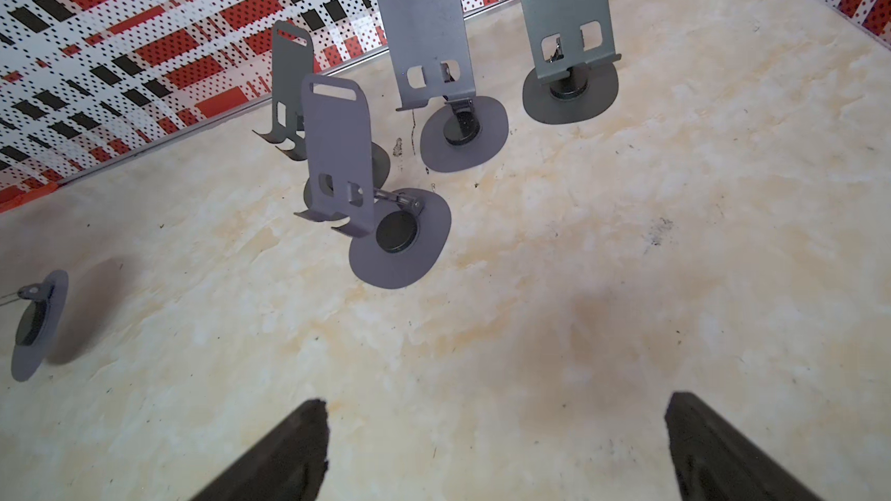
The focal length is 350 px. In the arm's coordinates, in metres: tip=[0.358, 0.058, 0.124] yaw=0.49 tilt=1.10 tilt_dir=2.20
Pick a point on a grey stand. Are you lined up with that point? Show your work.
Grey stand: pixel (465, 133)
Going straight down, the gripper lands at: (551, 455)
Gap right in the picture ~ -0.051 m
Gap up in the picture ~ 0.225 m
Picture right, in the arm's axes = (cos(yaw), sin(yaw)) = (cos(0.49), sin(0.49)) = (0.882, 0.471)
Picture up, in the arm's axes = (-sin(yaw), cos(yaw)) = (-0.471, 0.882)
Move = gap right * picture right + gap up * picture up = -0.051 * (0.882, 0.471) + 0.225 * (-0.471, 0.882) = (-0.151, 0.174) m
Goal = tip + move = (0.358, 0.058) + (-0.151, 0.174) = (0.207, 0.232) m
Distance to move = sqrt((-0.151)**2 + 0.174**2) = 0.230 m
Lined up (within 0.02 m)? 0.230 >= 0.02, so no
